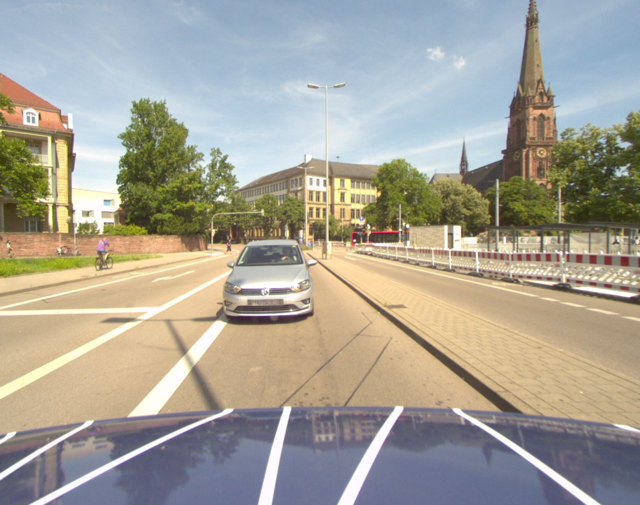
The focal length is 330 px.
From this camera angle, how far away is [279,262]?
9114mm

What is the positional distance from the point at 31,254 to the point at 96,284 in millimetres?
22589

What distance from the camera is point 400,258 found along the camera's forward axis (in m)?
25.3

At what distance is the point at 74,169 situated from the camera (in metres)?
59.0

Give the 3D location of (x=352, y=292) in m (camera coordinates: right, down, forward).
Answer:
(0.89, 1.14, 9.73)

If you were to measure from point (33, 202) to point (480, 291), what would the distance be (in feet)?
121

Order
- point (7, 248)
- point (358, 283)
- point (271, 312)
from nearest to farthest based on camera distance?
point (271, 312)
point (358, 283)
point (7, 248)

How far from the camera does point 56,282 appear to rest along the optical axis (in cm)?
1272

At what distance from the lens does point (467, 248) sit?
113ft

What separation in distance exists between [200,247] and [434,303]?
44.8 metres

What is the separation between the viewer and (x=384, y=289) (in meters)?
10.2

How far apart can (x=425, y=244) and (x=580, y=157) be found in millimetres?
48471

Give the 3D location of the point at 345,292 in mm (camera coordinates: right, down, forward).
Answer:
(709, 1218, 10403)

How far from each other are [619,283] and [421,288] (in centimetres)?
858

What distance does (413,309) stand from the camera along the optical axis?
7328 mm

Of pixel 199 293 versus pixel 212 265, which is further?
pixel 212 265

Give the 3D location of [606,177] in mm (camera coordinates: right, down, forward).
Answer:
(45163, -12055, 57217)

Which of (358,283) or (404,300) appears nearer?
(404,300)

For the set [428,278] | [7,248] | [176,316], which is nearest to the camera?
[176,316]

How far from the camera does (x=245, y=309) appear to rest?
18.8 ft

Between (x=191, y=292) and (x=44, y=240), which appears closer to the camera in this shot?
(x=191, y=292)

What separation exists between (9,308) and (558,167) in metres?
70.8

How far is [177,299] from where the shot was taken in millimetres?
9554
